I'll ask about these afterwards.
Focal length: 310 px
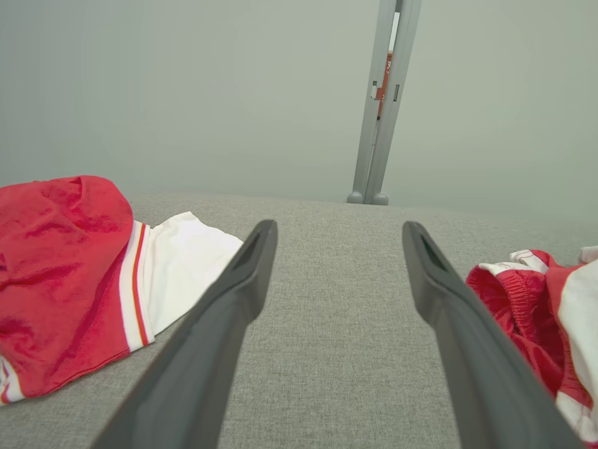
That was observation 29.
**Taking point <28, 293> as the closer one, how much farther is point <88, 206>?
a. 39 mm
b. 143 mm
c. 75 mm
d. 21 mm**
c

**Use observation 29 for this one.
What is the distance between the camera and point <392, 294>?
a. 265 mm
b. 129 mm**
a

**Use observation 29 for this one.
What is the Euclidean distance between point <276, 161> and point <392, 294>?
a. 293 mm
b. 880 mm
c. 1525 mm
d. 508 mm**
d

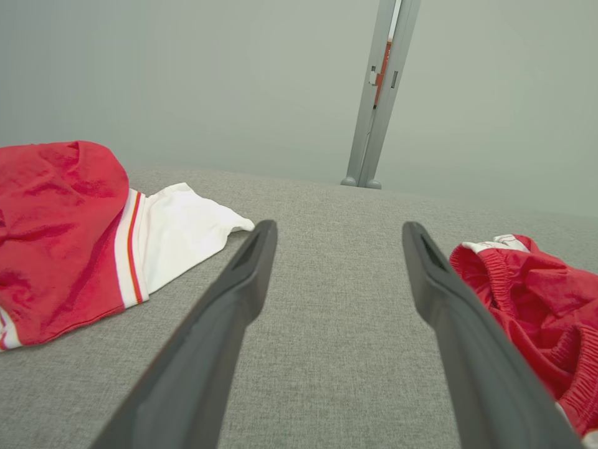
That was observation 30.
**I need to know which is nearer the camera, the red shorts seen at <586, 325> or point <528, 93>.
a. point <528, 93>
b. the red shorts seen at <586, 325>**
b

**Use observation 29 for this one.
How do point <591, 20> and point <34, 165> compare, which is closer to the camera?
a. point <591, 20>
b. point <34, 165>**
a

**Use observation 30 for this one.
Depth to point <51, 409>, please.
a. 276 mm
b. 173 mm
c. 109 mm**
b

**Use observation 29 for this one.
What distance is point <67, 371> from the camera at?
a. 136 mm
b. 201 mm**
b

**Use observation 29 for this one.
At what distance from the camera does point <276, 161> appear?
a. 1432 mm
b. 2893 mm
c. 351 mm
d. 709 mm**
d

